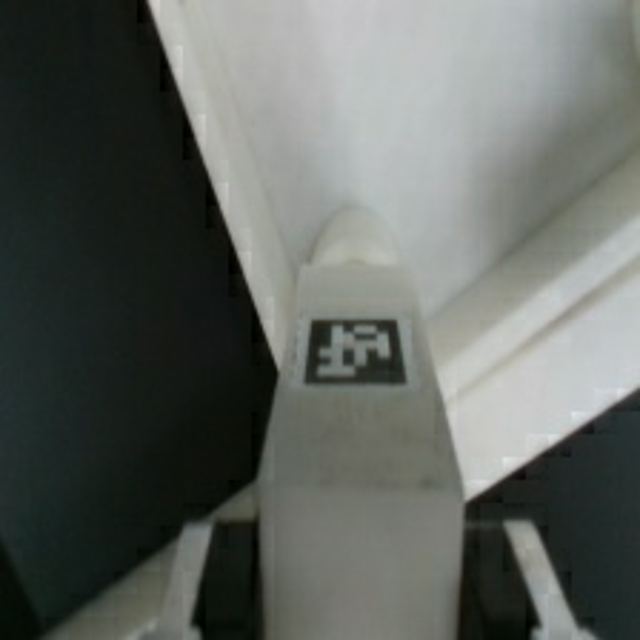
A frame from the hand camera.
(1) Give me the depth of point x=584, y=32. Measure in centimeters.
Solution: 14.6 cm
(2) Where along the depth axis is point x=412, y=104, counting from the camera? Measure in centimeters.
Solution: 15.4 cm
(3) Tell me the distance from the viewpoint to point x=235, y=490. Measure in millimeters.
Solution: 193 mm
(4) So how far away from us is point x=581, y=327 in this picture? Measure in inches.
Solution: 5.4 in
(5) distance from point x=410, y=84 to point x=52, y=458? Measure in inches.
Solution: 6.7 in
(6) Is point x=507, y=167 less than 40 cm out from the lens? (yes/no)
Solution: yes
